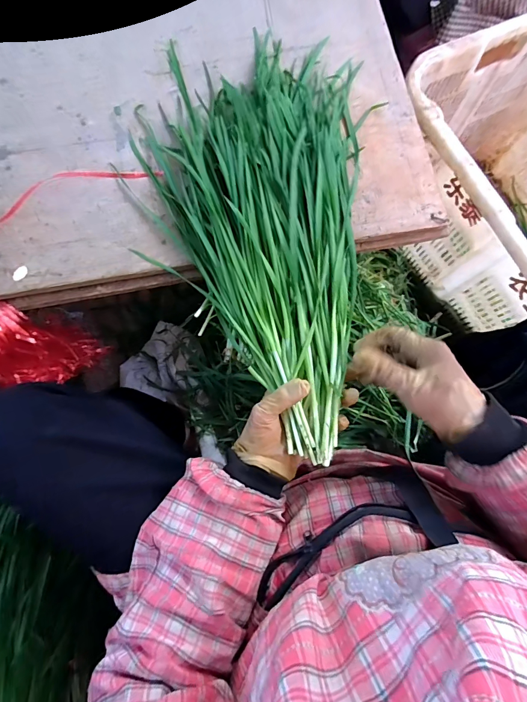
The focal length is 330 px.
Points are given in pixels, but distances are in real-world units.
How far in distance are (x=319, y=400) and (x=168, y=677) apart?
0.244 meters

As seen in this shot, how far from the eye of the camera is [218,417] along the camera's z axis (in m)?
0.595

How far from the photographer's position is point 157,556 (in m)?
0.312

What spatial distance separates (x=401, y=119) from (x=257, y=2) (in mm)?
292

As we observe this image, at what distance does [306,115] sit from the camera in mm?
445

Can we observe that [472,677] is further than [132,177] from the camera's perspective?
No

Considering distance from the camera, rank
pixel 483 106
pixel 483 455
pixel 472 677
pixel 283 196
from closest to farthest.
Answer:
pixel 472 677, pixel 483 455, pixel 283 196, pixel 483 106

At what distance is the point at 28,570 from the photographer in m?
0.487

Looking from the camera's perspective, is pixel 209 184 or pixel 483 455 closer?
pixel 483 455

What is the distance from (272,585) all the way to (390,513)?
12.5cm

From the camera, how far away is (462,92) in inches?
24.67

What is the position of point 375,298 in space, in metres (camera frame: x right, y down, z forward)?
(0.177, -0.084, 0.532)

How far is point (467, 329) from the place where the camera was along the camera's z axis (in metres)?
0.678

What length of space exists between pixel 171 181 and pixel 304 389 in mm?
312

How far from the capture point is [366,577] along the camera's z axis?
0.229 meters

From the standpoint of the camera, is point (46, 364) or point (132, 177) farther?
point (46, 364)

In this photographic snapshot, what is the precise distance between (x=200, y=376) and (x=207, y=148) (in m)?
0.354

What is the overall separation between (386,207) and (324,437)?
0.317 metres

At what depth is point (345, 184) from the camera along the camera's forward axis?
440 millimetres

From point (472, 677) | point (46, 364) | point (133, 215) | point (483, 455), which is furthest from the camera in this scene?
point (46, 364)

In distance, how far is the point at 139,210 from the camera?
0.432 m

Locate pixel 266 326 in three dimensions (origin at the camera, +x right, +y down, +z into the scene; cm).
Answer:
(0.3, -2.5, 34.1)

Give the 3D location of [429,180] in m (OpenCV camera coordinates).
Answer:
(0.224, -0.230, 0.451)
